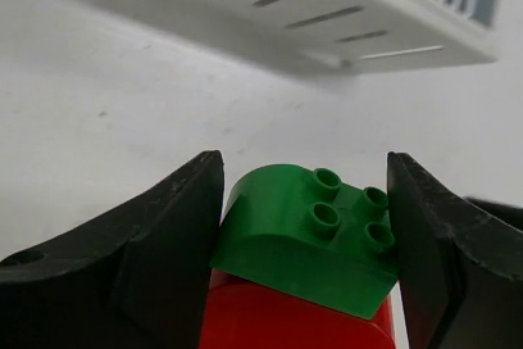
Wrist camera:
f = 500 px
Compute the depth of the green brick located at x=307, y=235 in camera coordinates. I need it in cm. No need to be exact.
Approximately 12 cm.
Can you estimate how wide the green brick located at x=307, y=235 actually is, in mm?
Around 48 mm across.
